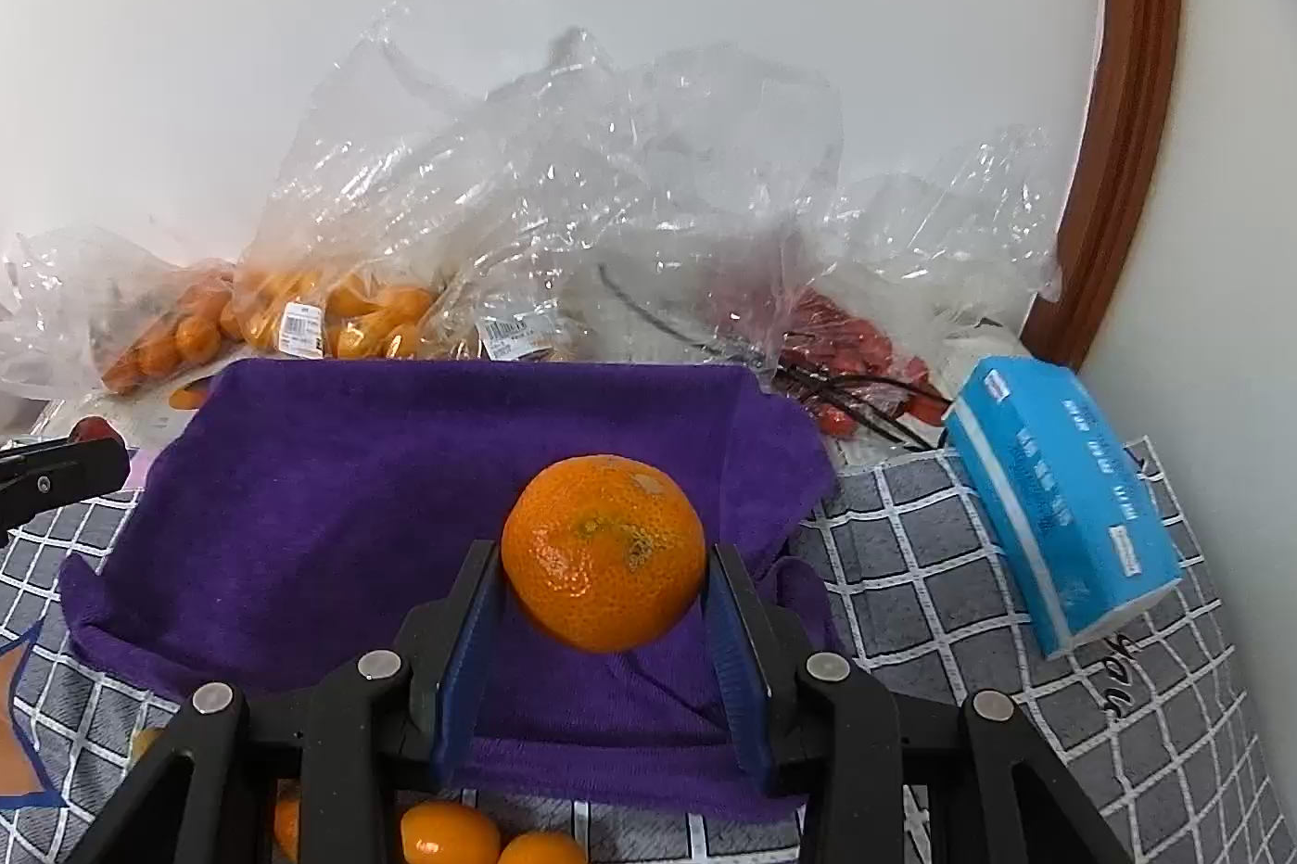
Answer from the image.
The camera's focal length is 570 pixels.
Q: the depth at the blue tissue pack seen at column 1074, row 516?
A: Close to 19.1 cm.
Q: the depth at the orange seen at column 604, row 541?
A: Close to 10.3 cm.
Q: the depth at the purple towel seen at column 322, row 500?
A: Close to 27.9 cm.
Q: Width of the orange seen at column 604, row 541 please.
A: I'd say 4.0 cm.
